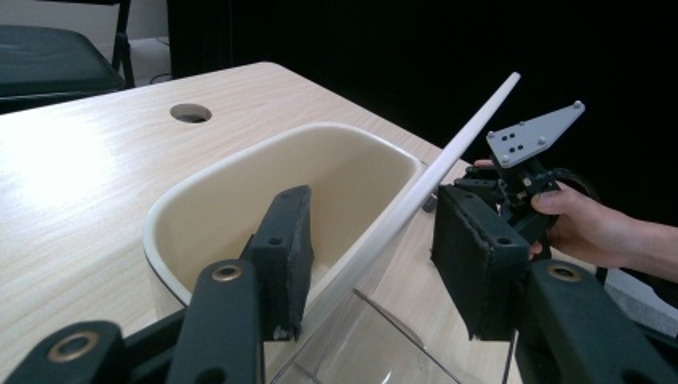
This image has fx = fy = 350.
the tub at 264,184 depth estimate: 19.5 cm
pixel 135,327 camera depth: 23.0 cm
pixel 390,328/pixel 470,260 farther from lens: pixel 390,328
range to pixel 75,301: 23.3 cm
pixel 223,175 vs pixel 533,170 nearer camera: pixel 223,175
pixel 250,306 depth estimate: 6.1 cm
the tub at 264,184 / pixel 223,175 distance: 3.3 cm
